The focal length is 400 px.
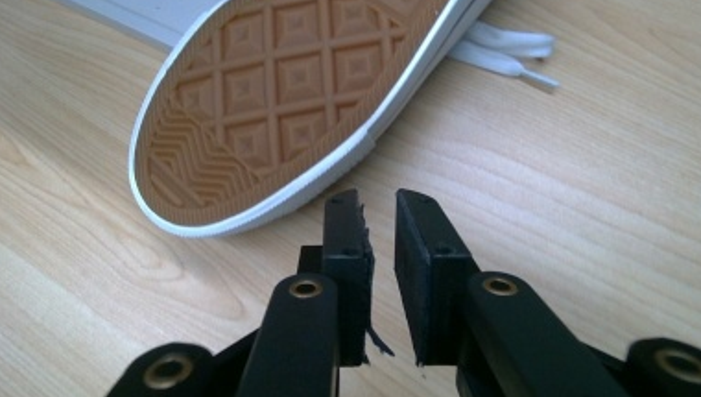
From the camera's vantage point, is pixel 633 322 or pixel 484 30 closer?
pixel 633 322

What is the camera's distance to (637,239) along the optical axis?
184 mm

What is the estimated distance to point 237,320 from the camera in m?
0.19

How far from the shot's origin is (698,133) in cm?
19.8

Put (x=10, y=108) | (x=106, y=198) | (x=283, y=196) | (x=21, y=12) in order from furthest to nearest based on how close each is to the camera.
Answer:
(x=21, y=12), (x=10, y=108), (x=106, y=198), (x=283, y=196)

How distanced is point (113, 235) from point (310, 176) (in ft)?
0.39

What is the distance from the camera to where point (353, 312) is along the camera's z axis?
3.16 inches

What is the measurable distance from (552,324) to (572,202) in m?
0.15

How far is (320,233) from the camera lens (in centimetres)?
19.6

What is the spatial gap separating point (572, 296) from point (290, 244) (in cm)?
13.0

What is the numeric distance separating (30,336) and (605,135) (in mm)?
298

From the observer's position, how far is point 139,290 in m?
0.19

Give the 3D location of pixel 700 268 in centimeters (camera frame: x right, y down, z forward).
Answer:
(15.4, 3.1, 17.9)

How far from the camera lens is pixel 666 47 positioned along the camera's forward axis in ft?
0.70

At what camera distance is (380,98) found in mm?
153

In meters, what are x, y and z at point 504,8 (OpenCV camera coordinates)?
(0.088, -0.109, 0.229)

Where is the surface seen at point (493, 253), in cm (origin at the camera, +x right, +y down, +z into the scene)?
(6.6, 2.6, 18.7)

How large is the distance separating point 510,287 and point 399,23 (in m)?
0.12

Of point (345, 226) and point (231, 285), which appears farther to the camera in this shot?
point (231, 285)

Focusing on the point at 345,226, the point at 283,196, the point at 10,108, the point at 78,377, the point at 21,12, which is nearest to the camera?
the point at 345,226

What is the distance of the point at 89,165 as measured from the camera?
217 millimetres

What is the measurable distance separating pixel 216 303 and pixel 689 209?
0.736 ft
